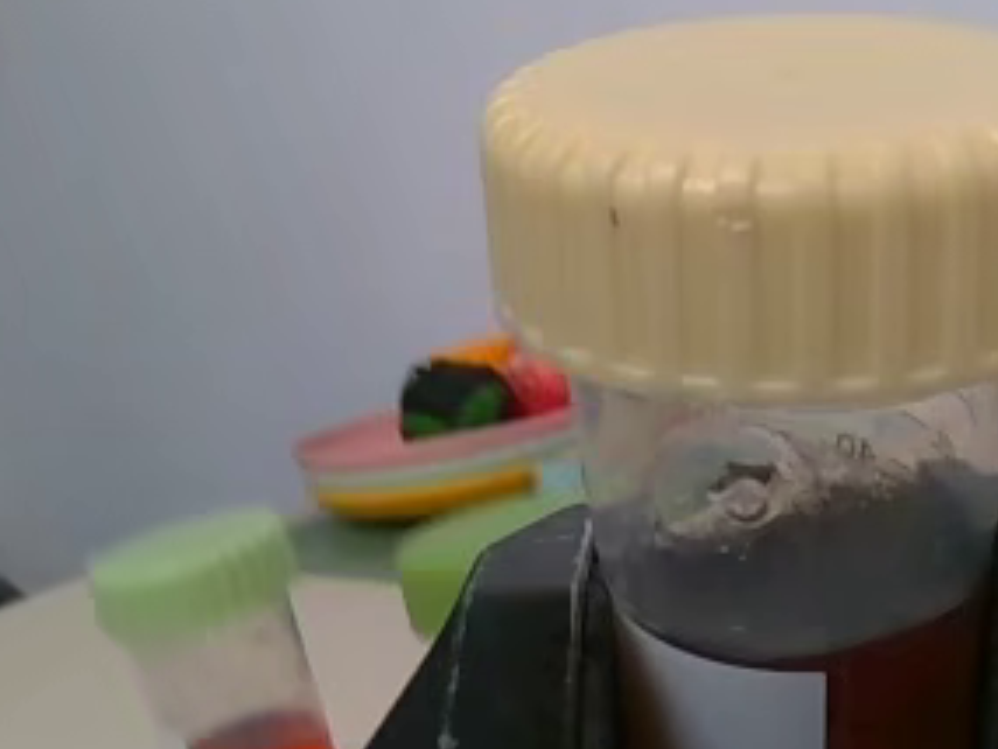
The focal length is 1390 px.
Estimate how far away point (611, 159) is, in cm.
6.4
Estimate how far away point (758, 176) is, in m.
0.062
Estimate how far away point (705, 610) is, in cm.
7.5
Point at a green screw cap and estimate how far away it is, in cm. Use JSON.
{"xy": [190, 579], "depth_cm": 22.6}
